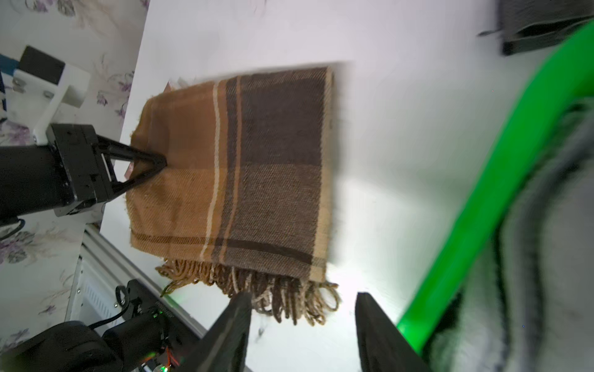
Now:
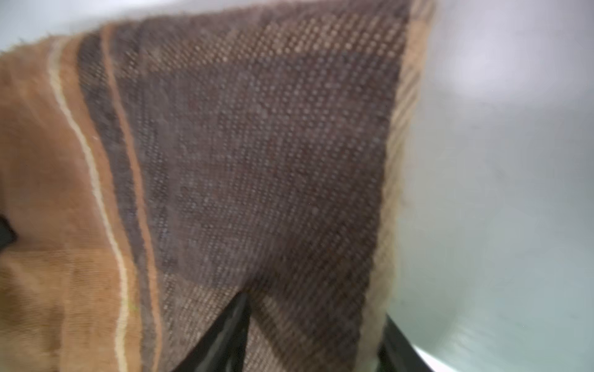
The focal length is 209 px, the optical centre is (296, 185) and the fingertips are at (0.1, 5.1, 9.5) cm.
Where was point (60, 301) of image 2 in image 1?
[182, 194]
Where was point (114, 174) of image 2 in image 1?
[229, 127]
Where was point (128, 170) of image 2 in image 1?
[235, 124]
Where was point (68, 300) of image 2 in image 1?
[186, 194]
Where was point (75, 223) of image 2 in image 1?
[197, 156]
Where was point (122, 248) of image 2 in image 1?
[221, 163]
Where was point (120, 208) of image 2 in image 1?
[228, 141]
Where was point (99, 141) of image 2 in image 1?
[226, 114]
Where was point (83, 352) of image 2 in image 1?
[189, 221]
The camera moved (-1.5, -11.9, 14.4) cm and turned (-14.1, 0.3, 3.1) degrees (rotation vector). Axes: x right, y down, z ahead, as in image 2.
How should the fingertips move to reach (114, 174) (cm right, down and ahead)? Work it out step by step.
Same point in image 1: (229, 127)
Lens distortion: small, but non-square pixels can throw off triangulation
Depth by eye ≈ 9.7 cm
Right of the camera = (x − centre x) × depth / focal length = (114 − 296) × 9.7 / 209 = -8.4 cm
Down from the camera = (y − centre y) × depth / focal length = (174 − 185) × 9.7 / 209 = -0.5 cm
From the fingertips = (right, down, depth) − fingertips = (-8.4, -0.5, 9.7) − (0.1, 5.1, 9.5) = (-8.5, -5.6, 0.2) cm
Between the fingers? no
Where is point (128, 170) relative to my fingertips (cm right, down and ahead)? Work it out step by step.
Same point in image 1: (235, 124)
Lens distortion: small, but non-square pixels can throw off triangulation
Depth by eye ≈ 9.4 cm
Right of the camera = (x − centre x) × depth / focal length = (128 − 296) × 9.4 / 209 = -7.6 cm
Down from the camera = (y − centre y) × depth / focal length = (170 − 185) × 9.4 / 209 = -0.7 cm
From the fingertips = (right, down, depth) − fingertips = (-7.6, -0.7, 9.4) − (0.1, 5.1, 9.5) = (-7.7, -5.8, -0.1) cm
Between the fingers? no
